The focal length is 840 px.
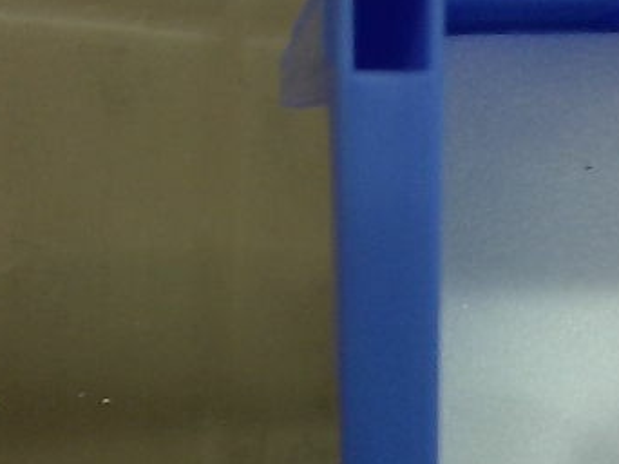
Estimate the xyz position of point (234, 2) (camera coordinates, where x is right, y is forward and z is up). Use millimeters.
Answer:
(-32, 364, 97)

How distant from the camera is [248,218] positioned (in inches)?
14.74

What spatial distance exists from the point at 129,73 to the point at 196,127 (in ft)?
0.12

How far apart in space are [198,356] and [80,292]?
0.193ft

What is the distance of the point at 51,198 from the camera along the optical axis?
366 millimetres

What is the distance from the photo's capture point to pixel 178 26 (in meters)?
0.36

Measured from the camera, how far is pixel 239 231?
1.229 feet

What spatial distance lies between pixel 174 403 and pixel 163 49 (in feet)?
0.51

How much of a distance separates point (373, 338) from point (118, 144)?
0.28 metres

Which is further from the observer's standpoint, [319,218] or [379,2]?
[319,218]

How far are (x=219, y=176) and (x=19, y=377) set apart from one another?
126mm

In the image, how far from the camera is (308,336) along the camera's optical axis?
1.257 feet

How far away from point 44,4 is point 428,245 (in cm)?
29.7

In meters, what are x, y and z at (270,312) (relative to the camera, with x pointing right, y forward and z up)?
(-0.018, 0.380, -0.037)

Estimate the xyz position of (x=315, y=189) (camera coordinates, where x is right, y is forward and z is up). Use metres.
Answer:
(0.003, 0.376, 0.019)

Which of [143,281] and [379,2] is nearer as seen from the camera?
[379,2]

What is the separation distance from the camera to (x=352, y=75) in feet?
0.33

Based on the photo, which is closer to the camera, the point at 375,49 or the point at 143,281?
the point at 375,49

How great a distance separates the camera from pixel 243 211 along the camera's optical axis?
0.37 metres

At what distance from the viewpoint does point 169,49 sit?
0.36m

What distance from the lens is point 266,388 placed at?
384mm
